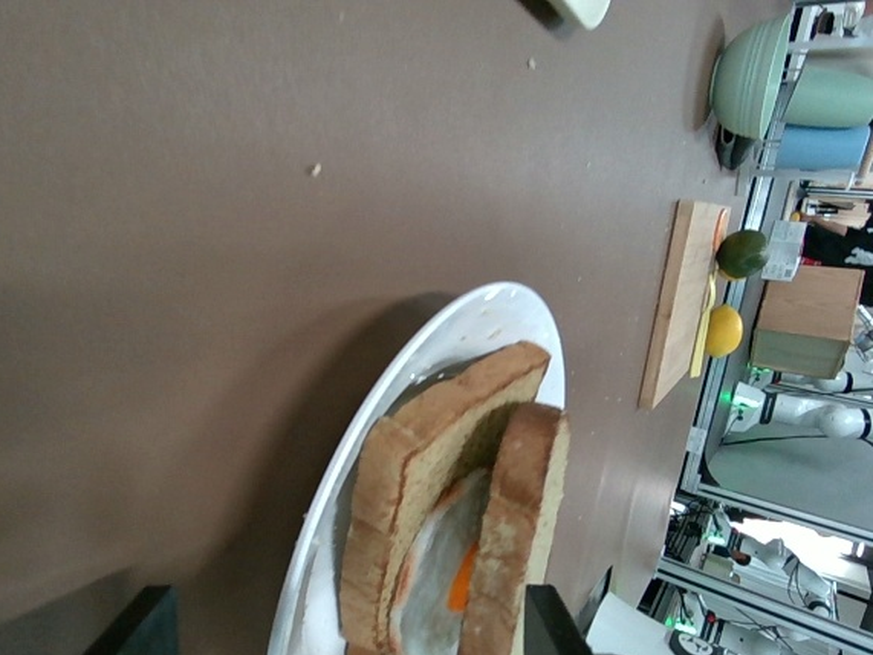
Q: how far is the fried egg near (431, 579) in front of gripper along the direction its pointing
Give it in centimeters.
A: Only counting the approach direction, the fried egg near (431, 579) is forward of the fingertip plane by 6.6 centimeters.
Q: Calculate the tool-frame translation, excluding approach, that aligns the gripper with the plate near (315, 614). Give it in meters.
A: The alignment correction needed for the plate near (315, 614) in the end effector's frame is 0.016 meters to the left and 0.030 meters down.
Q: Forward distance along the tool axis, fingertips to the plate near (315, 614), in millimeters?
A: The plate near (315, 614) lies ahead of the gripper tips, along the gripper axis, by 49 millimeters.
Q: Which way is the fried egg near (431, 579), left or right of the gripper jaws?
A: Horizontally, the fried egg near (431, 579) is offset from the gripper to the right.
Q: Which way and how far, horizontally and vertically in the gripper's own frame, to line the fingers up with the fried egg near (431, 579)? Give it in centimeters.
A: To center the fried egg near (431, 579) on the tool axis, the gripper moves 2.7 centimeters to the right and 2.4 centimeters down.
